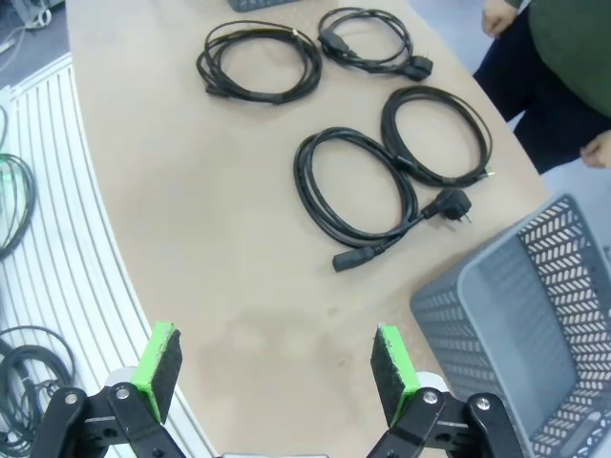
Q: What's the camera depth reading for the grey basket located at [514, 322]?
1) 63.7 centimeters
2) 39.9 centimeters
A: 2
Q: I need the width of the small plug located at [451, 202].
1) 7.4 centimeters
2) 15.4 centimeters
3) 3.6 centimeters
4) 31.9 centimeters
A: 3
